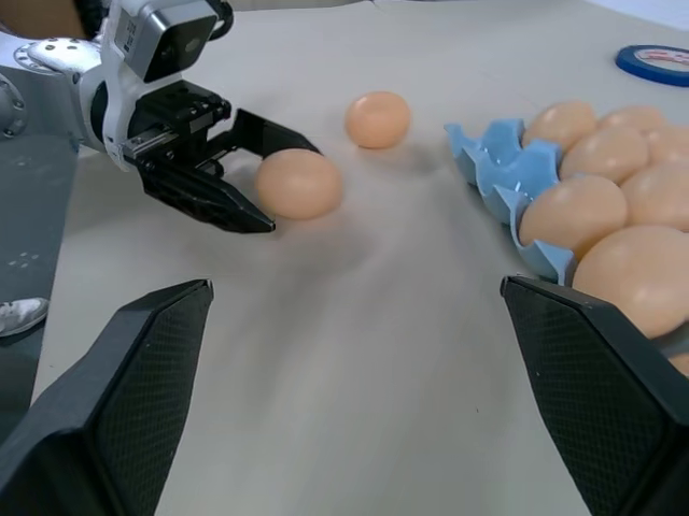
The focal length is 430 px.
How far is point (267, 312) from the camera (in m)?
0.208
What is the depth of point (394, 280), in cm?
22.7
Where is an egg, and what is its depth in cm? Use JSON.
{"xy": [297, 180], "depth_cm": 24.3}
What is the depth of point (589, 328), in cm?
7.1
